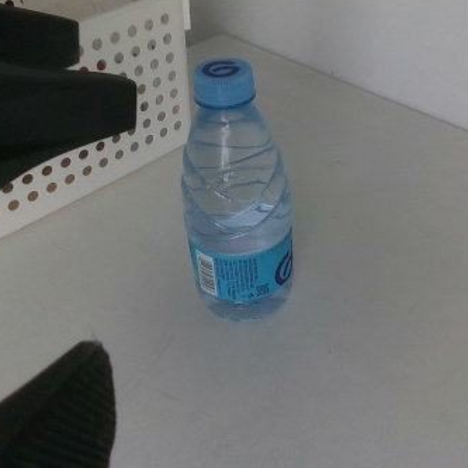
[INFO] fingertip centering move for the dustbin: Left 11.2 cm; up 2.5 cm.
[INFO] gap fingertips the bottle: 22.4 cm.
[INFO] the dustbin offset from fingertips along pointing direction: 40.0 cm.
